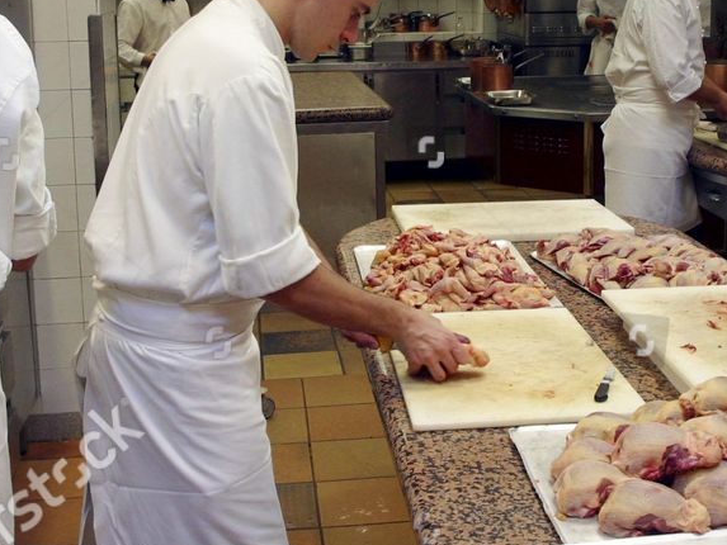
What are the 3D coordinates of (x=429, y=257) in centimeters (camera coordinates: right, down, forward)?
(16, -4, 279)

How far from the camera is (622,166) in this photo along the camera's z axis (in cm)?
513

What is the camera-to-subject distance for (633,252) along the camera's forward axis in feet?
9.06

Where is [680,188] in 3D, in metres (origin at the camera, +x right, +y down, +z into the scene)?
(1.40, -0.37, 5.07)

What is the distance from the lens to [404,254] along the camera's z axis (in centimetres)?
284

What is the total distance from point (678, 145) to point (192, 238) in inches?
132

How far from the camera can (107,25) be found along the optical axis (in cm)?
430

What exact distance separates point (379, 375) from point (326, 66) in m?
7.55

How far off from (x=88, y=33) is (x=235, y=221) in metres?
2.48

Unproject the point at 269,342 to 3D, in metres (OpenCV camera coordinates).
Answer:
(-0.45, 0.33, 5.78)

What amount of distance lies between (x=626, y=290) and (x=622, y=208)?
2.66 m

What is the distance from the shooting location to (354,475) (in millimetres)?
4224

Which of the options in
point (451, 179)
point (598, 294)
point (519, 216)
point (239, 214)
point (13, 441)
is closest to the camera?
point (239, 214)

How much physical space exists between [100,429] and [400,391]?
2.01ft

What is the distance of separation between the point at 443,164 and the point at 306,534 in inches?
244

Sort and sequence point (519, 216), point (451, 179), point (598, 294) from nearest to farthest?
point (598, 294), point (519, 216), point (451, 179)

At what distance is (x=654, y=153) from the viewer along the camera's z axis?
500 cm

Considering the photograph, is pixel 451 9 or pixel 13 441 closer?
pixel 13 441

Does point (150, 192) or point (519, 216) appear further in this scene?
point (519, 216)

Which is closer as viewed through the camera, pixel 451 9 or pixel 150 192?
pixel 150 192

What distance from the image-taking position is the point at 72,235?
4453 millimetres

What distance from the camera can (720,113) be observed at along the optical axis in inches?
201

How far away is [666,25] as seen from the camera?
4764mm
